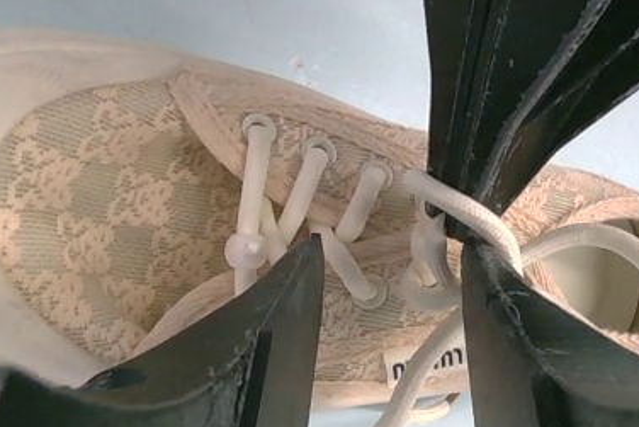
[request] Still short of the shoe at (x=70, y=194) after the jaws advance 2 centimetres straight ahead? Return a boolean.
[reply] false
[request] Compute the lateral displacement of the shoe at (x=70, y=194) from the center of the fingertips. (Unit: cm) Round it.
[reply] left: 7 centimetres
